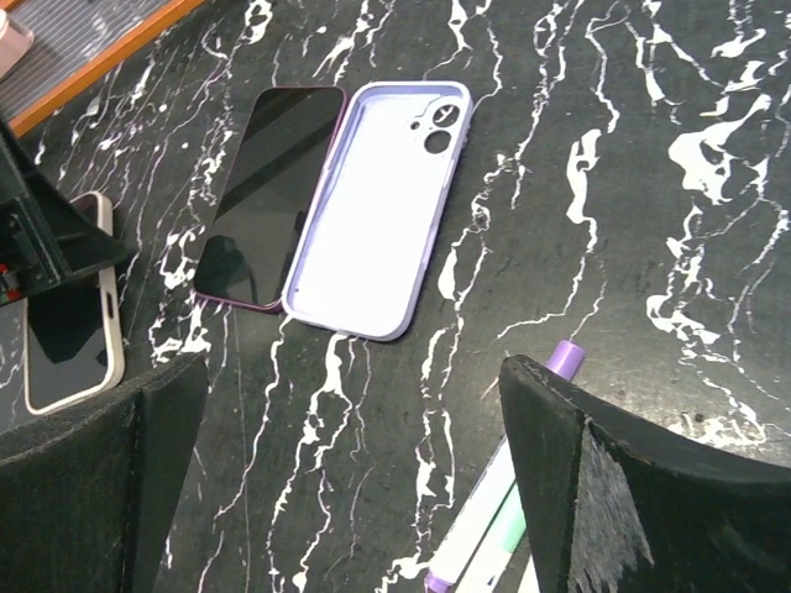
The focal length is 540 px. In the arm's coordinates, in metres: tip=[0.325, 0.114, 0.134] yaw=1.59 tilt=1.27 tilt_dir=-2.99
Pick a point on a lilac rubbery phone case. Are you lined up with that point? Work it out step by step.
Lilac rubbery phone case: at (372, 222)
Spot straight below the gripper: (456, 423)
Error right in the picture ≈ -0.039 m
Error up in the picture ≈ 0.112 m
Picture right, in the arm's axes = (cos(yaw), sin(yaw)) = (cos(1.59), sin(1.59)) = (-0.019, 1.000)
Picture up, in the arm's axes = (-sin(yaw), cos(yaw)) = (-1.000, -0.019)
Move = error right · picture right + error up · picture up = -0.039 · (-0.019, 1.000) + 0.112 · (-1.000, -0.019) = (-0.111, -0.041) m
New position = tip + move = (0.325, 0.114) + (-0.111, -0.041) = (0.214, 0.073) m
Distance to move = √((-0.111)² + (-0.041)²) = 0.118 m
Lined up (within 0.02 m)? 0.118 ≥ 0.02, so no
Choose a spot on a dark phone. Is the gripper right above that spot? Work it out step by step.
Dark phone: at (252, 235)
Spot straight below the gripper: (456, 423)
Error right in the picture ≈ -0.118 m
Error up in the picture ≈ 0.119 m
Picture right, in the arm's axes = (cos(yaw), sin(yaw)) = (cos(1.59), sin(1.59)) = (-0.019, 1.000)
Picture up, in the arm's axes = (-sin(yaw), cos(yaw)) = (-1.000, -0.019)
Move = error right · picture right + error up · picture up = -0.118 · (-0.019, 1.000) + 0.119 · (-1.000, -0.019) = (-0.117, -0.120) m
New position = tip + move = (0.325, 0.114) + (-0.117, -0.120) = (0.208, -0.006) m
Distance to move = √((-0.117)² + (-0.120)²) = 0.168 m
Lined up (within 0.02 m)? 0.168 ≥ 0.02, so no
